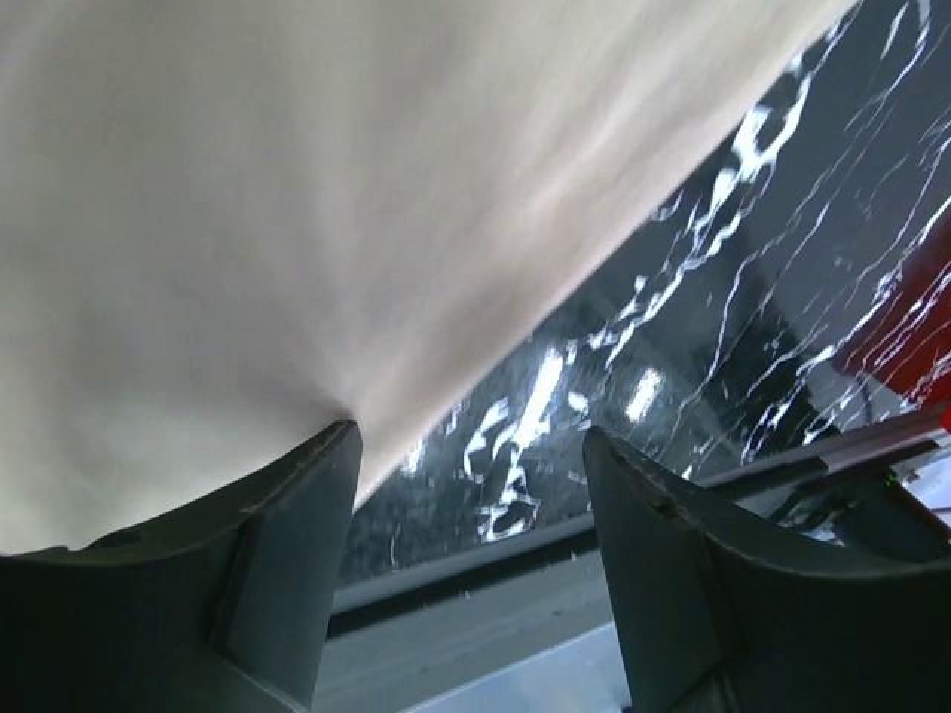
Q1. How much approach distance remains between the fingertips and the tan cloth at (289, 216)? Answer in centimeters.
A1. 0.8cm

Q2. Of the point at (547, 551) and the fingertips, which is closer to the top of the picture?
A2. The fingertips

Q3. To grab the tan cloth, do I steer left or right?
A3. Left

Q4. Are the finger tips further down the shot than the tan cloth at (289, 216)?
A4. Yes

